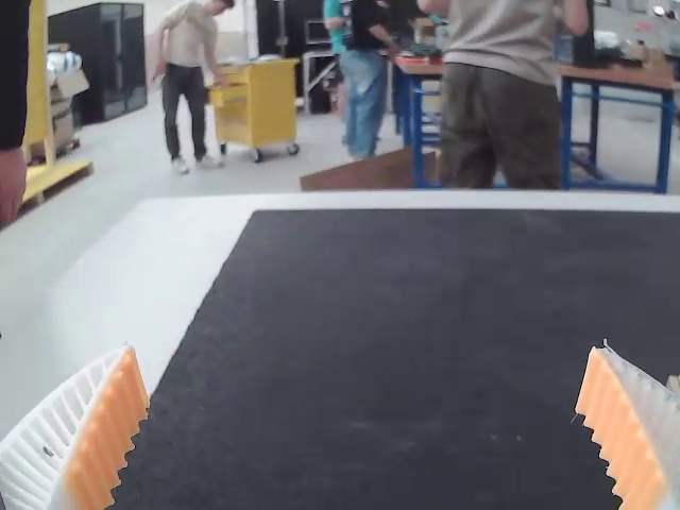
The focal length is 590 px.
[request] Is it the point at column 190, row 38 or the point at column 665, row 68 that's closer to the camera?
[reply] the point at column 665, row 68
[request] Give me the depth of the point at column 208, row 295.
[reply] 0.68 meters
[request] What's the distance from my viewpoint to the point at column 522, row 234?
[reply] 0.88 meters
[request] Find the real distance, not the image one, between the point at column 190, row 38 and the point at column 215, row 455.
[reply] 4.02 meters
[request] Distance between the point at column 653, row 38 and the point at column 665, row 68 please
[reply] 5.28 meters
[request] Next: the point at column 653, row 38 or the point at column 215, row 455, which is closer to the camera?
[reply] the point at column 215, row 455
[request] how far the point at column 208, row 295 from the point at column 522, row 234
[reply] 0.48 meters
